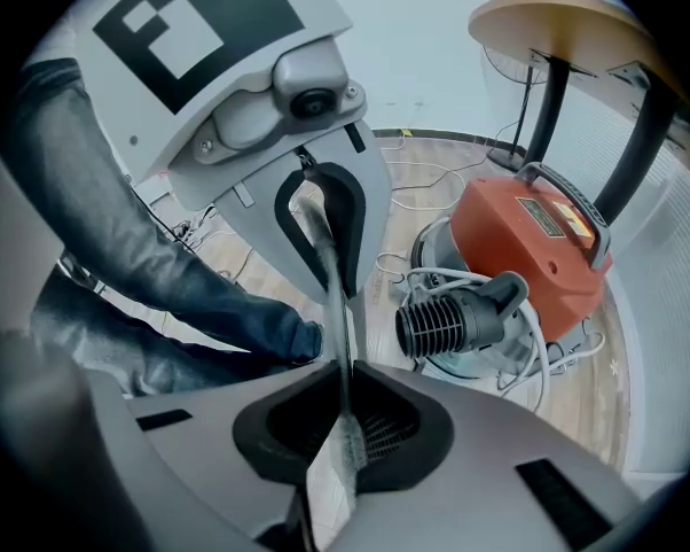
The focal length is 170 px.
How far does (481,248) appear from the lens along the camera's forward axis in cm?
13.8

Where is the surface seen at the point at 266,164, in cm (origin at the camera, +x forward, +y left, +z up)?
(9.1, 4.9, 6.9)

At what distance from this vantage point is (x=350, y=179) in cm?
10.6

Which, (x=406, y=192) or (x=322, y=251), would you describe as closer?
(x=322, y=251)

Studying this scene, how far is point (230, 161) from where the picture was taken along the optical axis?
0.08m

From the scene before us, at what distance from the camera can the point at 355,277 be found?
5.22 inches

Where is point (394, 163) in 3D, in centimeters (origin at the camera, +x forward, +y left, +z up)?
(106.4, -34.9, 79.2)

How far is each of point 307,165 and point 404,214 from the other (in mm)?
758

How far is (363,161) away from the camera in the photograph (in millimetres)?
103

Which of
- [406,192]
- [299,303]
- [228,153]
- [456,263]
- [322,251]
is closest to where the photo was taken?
[228,153]

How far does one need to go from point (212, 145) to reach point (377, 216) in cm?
11.2

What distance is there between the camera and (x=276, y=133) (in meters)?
0.08

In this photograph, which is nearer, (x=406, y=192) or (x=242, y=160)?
(x=242, y=160)

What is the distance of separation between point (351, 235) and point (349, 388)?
0.10m

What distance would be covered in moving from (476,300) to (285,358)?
17.21 inches

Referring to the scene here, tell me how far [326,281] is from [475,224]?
15.4 centimetres

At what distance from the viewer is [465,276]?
0.15 metres

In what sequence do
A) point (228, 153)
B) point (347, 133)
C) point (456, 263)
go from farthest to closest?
point (456, 263), point (347, 133), point (228, 153)

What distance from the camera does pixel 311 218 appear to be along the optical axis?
0.454ft

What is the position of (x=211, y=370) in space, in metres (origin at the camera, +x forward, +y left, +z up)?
(0.269, 0.266, -0.187)

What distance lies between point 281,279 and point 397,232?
52.1 centimetres

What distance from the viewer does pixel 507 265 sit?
4.52 inches
